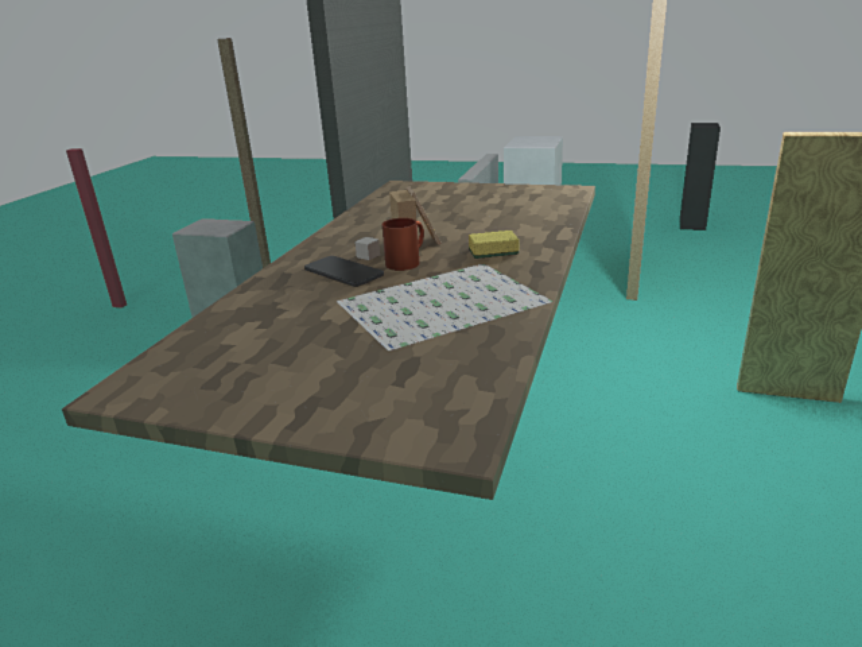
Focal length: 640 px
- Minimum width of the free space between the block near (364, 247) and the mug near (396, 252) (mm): 39 millimetres
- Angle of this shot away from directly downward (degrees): 64 degrees
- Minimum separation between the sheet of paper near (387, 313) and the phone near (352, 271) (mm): 36 millimetres
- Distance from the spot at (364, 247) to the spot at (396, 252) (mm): 97 millimetres
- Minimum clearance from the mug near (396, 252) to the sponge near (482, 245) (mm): 89 millimetres
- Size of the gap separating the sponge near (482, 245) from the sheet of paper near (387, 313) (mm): 30 millimetres
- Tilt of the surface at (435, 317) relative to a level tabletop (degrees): 0 degrees
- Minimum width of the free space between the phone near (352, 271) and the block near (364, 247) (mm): 31 millimetres
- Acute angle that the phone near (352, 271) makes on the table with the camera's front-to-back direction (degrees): 46 degrees
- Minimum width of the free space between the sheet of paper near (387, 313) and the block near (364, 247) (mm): 149 millimetres
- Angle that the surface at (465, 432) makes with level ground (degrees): 0 degrees
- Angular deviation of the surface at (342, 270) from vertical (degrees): 90 degrees
